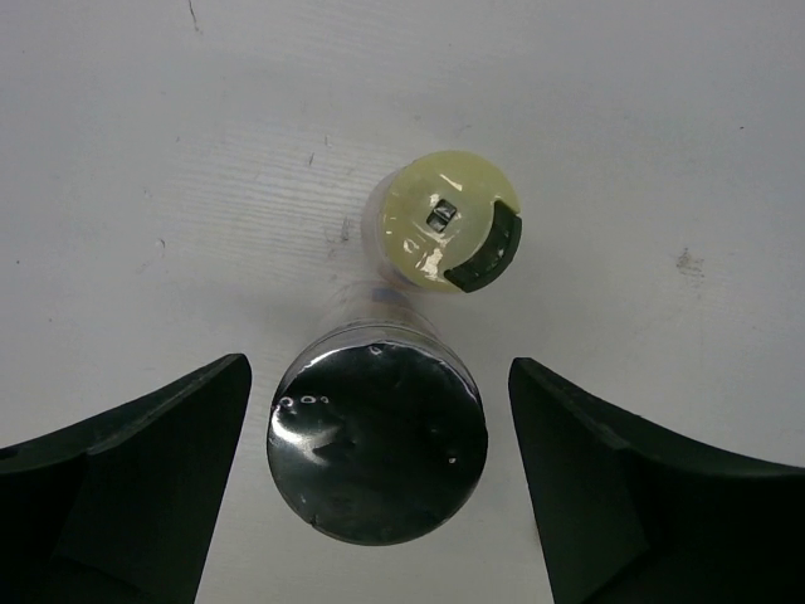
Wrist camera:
Measure the sideways offset of the lid seen at 450,206 from the jaws. Right: 2.3 centimeters.
if the hand moves 2.2 centimeters straight ahead, does it still fall short of the lid seen at 450,206
Answer yes or no. Yes.
